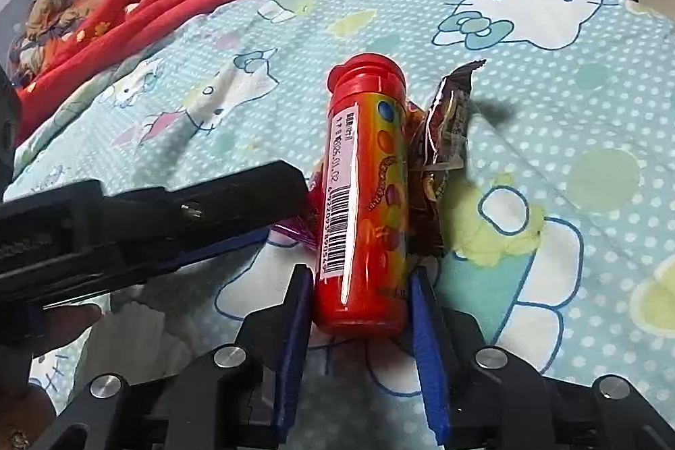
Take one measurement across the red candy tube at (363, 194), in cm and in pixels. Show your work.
Real size ≈ 2.5 cm
Edges: (324, 194), (406, 195)
Size in the image = √((406 − 324)² + (195 − 194)²) = 82 px
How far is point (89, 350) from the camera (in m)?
0.12
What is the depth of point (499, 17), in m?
0.21
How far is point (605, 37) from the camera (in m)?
0.16
